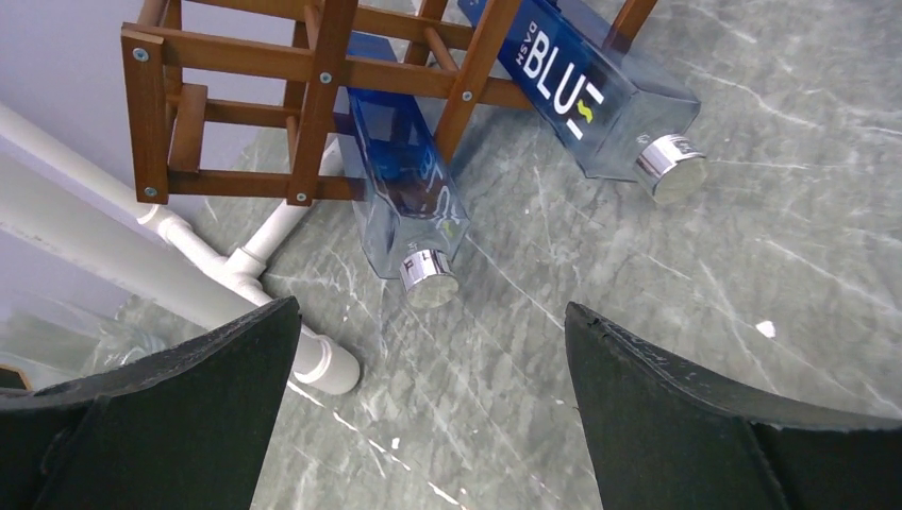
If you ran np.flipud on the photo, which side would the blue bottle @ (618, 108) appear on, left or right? right
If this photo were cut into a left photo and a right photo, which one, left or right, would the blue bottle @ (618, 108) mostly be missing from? left
